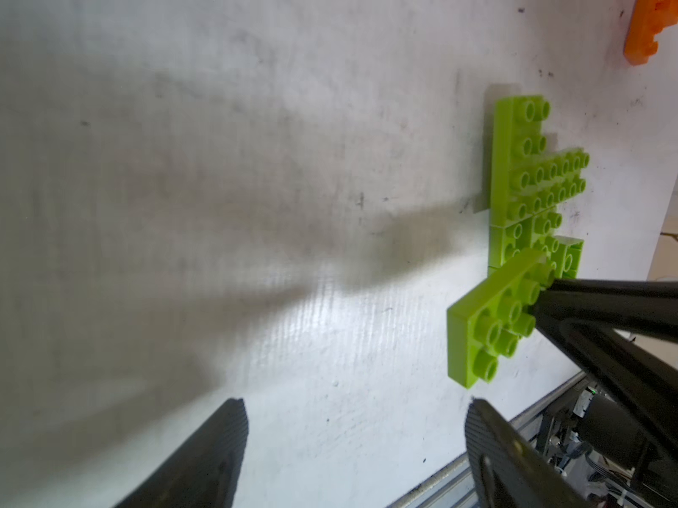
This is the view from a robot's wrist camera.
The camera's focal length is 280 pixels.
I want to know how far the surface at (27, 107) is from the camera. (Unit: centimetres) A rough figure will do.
7 cm.
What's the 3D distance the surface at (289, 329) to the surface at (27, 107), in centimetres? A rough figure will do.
9 cm.
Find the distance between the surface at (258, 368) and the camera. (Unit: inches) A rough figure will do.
5 in.
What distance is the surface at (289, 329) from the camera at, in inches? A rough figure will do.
5 in.
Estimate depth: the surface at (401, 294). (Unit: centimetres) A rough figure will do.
15 cm.
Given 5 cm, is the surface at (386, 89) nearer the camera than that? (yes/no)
No.
